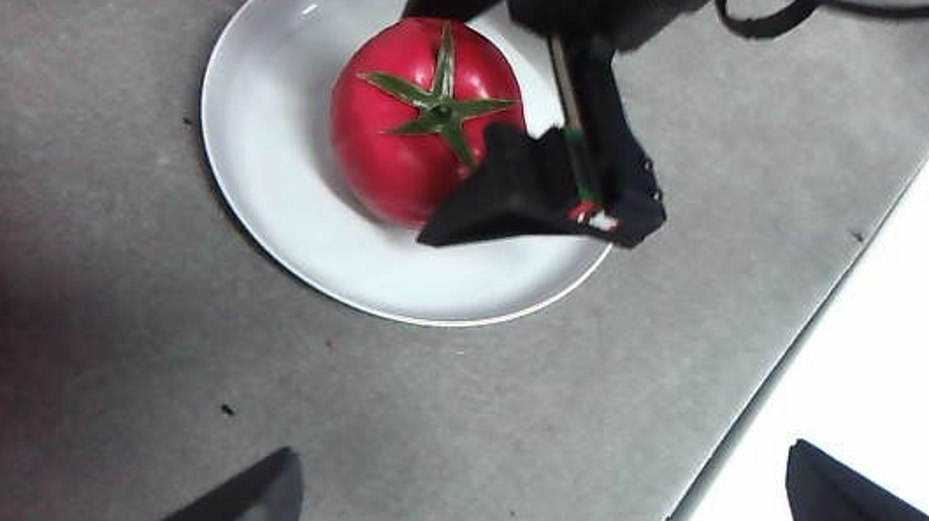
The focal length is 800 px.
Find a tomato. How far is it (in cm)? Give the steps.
Position in the image: (418, 97)
Opposite edges: (346, 178), (490, 44)
Apparent size = √((490 - 346)² + (178 - 44)²) = 197 px
True size ≈ 7.5 cm
Depth = focal length · true size / apparent size = 800 · 7.5 / 197 = 30.5 cm
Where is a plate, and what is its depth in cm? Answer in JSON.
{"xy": [281, 53], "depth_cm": 34.8}
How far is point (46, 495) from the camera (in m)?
0.261
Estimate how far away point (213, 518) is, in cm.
9.7
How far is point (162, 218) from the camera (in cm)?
30.8
